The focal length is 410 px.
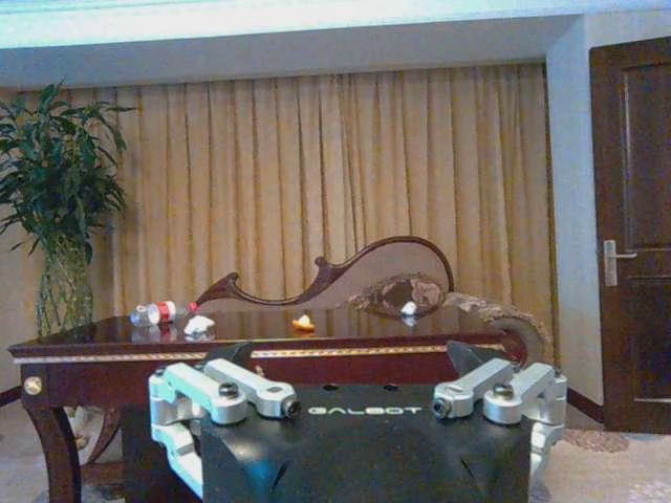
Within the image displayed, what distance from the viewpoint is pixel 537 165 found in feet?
10.125

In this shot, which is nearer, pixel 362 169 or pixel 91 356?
pixel 91 356

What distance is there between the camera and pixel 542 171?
10.113 feet

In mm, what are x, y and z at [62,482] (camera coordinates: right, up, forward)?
(-678, -574, 1021)

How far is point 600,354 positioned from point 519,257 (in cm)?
102.0

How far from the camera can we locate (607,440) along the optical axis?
203.6 cm

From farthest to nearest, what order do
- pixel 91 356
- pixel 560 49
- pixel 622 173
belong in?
pixel 560 49 → pixel 622 173 → pixel 91 356

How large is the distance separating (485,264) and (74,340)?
2770 millimetres

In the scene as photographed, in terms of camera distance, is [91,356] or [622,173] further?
[622,173]

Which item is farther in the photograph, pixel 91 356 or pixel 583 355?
pixel 583 355

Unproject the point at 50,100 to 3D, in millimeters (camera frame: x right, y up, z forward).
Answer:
(-1643, 904, 2371)

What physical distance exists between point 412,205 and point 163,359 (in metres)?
2.449

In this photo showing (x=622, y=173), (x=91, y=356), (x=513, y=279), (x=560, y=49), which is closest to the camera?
(x=91, y=356)

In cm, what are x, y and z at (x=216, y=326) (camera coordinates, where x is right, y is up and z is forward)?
(-32.5, -20.3, 115.4)

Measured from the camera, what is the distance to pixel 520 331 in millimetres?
1657

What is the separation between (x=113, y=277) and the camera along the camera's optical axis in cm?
315.0

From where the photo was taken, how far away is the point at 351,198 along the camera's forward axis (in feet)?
10.216

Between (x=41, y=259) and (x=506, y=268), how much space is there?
3.553 m

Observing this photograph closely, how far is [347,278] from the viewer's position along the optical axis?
2566 millimetres

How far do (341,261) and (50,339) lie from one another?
7.085 ft

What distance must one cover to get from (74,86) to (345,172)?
2.126 metres

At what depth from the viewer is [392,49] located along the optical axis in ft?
8.645

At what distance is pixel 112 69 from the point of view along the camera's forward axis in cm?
275.5
